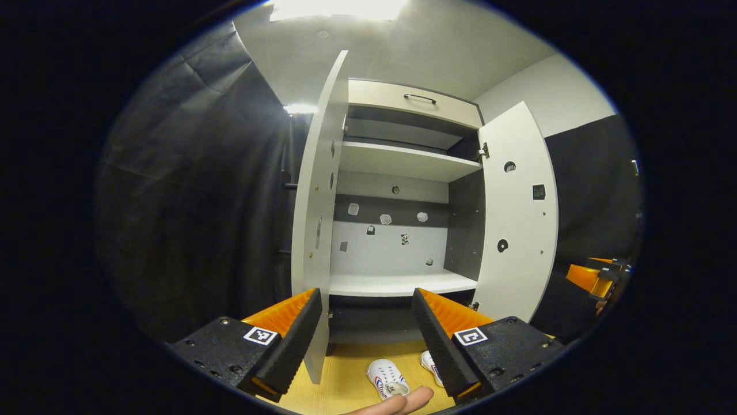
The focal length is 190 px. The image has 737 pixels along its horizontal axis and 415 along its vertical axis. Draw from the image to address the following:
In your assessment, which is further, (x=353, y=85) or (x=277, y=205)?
(x=277, y=205)

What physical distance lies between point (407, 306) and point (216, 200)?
0.864m

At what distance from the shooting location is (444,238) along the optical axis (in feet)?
2.326

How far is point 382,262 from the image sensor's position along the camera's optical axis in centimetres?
69.6

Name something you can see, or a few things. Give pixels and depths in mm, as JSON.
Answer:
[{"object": "white shoe cabinet", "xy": [397, 161], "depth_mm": 564}, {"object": "dark handle", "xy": [419, 98], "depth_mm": 510}]

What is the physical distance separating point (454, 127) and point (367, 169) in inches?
14.66

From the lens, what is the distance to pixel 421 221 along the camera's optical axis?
2.319 feet

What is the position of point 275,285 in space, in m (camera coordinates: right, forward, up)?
(-0.498, 0.833, -0.474)

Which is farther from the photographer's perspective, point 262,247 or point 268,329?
point 262,247

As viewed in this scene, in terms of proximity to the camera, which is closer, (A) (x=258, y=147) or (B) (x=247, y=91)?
(B) (x=247, y=91)

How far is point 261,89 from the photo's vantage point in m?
0.578

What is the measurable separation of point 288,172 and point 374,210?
1.850 feet

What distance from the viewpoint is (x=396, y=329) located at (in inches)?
18.82

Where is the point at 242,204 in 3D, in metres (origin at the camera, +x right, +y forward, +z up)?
(-0.522, 0.647, 0.018)

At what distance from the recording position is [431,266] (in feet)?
2.318

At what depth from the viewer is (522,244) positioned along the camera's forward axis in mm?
317

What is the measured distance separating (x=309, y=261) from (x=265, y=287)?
31.41 inches

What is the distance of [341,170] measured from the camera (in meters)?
0.689
